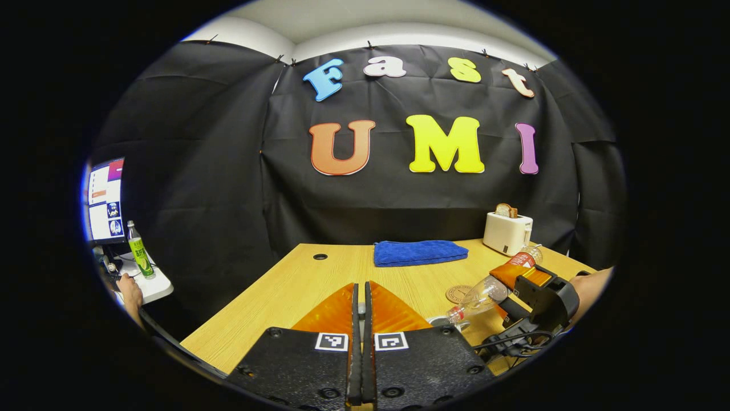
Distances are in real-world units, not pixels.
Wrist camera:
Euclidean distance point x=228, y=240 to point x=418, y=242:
79.6 centimeters
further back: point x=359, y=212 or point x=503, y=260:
point x=359, y=212
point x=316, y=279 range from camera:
46.2 centimeters
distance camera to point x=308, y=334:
6.5 centimeters
